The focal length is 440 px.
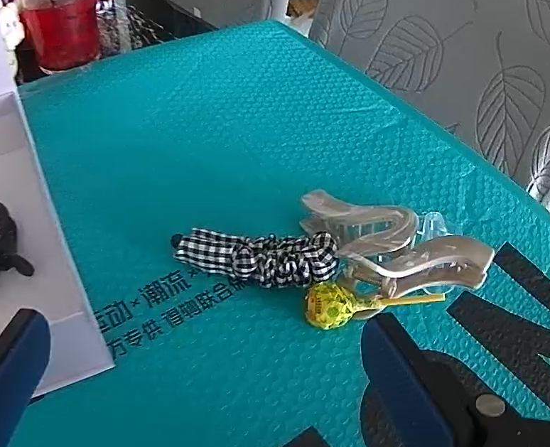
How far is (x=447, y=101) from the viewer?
0.493 m

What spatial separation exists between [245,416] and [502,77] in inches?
17.96

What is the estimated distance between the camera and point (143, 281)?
25.6 centimetres

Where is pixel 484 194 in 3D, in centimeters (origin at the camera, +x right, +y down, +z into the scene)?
(17.3, -2.1, 32.7)

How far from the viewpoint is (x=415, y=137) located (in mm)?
366

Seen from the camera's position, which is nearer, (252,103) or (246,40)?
(252,103)

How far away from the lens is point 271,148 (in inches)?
13.67

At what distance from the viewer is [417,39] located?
499 millimetres

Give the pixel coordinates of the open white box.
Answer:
(70, 283)

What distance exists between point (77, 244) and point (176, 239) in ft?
0.236

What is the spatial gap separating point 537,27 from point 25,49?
59.6 centimetres

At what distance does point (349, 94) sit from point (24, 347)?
368 mm

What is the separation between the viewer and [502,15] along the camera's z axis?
0.430 meters

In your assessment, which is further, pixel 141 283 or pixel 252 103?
pixel 252 103

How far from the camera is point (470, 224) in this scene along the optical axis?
30.9 cm

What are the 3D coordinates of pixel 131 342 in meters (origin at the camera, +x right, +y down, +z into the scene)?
(-0.078, 0.068, 0.228)

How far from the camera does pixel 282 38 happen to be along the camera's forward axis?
0.449 metres

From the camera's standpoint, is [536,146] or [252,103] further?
[536,146]
